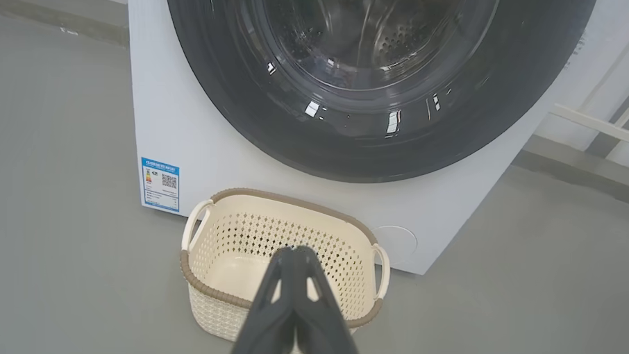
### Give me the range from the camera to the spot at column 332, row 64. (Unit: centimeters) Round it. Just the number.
50

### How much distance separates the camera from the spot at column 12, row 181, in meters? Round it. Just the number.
0.61

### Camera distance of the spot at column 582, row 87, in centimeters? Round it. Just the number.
130

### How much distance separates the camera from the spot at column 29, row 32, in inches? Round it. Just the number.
44

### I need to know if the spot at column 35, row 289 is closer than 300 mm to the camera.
no

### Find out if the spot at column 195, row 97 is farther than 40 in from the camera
no

